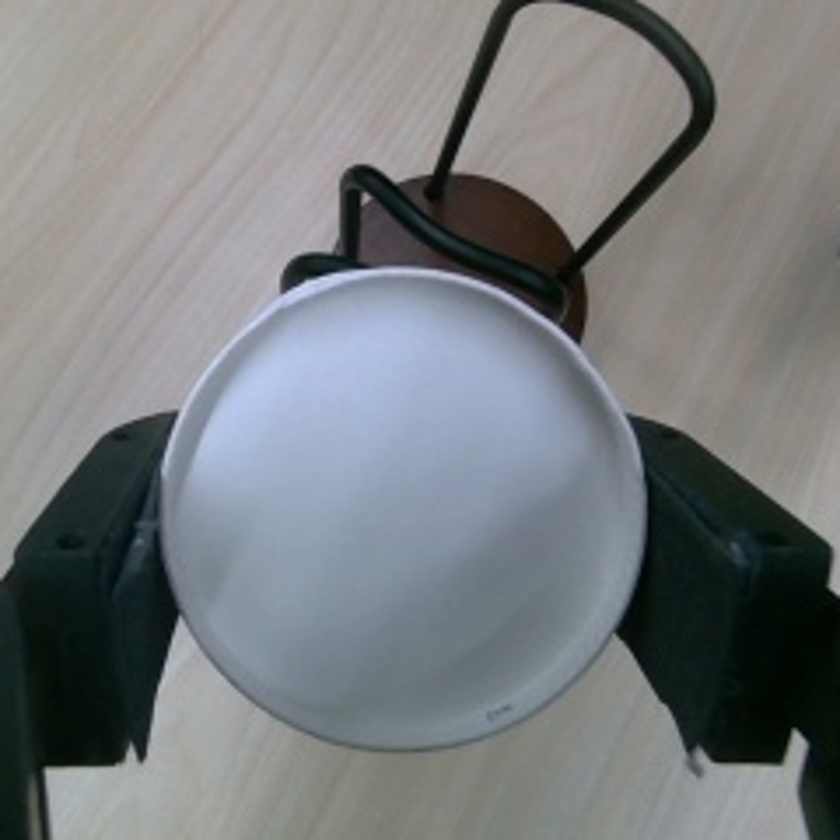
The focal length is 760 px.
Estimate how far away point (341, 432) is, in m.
0.085
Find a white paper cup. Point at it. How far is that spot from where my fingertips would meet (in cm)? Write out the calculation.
Where the fingertips would meet: pixel (380, 470), depth ≈ 11.4 cm
White paper cup: pixel (404, 481), depth ≈ 8.5 cm
Ahead = object depth − fingertip depth = 8.5 − 11.4 = -2.9 cm
Right of the fingertips ≈ 0.0 cm
Down from the fingertips ≈ -0.1 cm
Straight-line distance = √(ahead² + right² + down²) = √((-2.9)² + 0.0² + (-0.1)²) = 2.9 cm
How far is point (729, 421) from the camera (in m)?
0.311
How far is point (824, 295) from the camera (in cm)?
32.4
